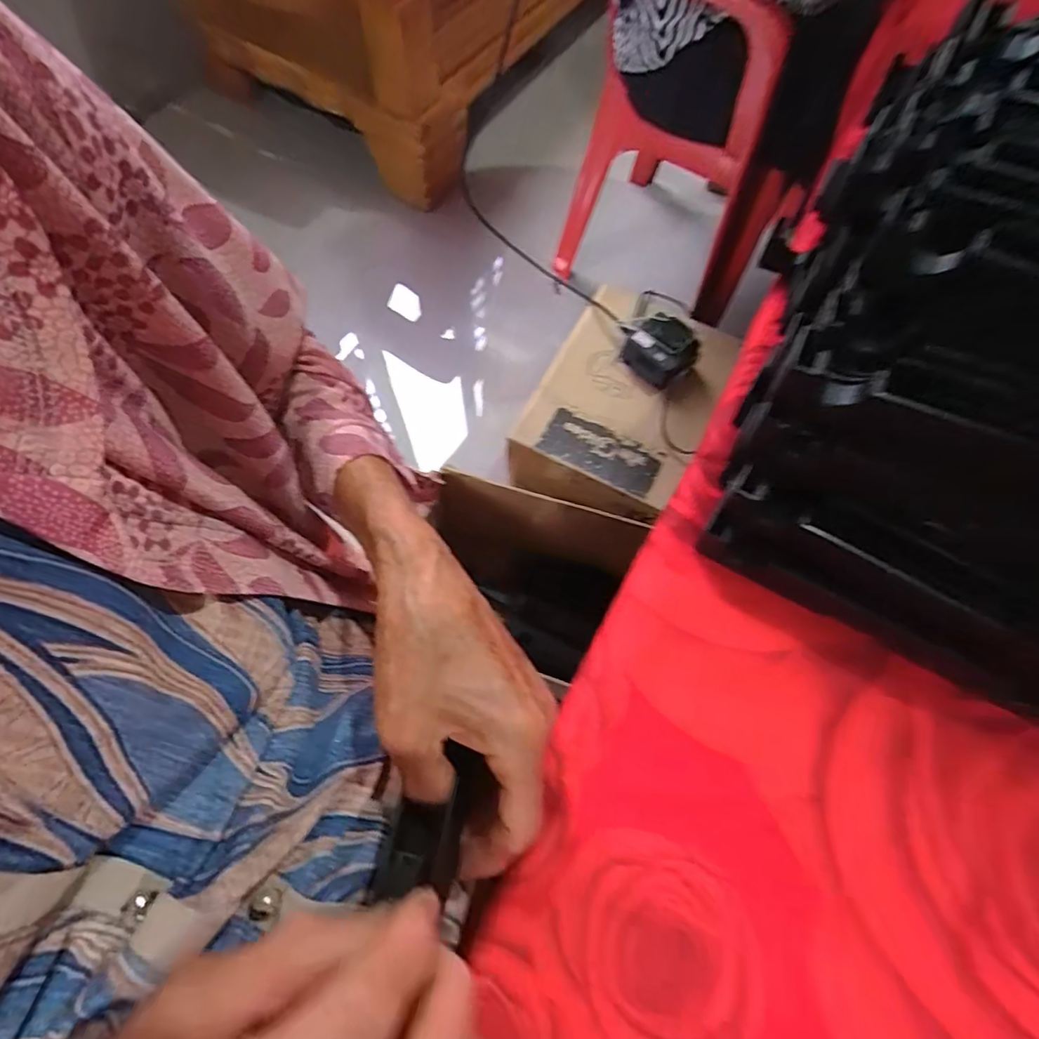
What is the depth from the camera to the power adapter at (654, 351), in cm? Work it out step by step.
Edges: (686, 323), (634, 374)
Real size across the view: about 10.0 cm
Size in the image = sqrt((686 - 634)^2 + (374 - 323)^2) = 73 px
Focal length: about 550 px
Depth = focal length * real size / size in the image = 550 * 10.0 / 73 = 75.3 cm
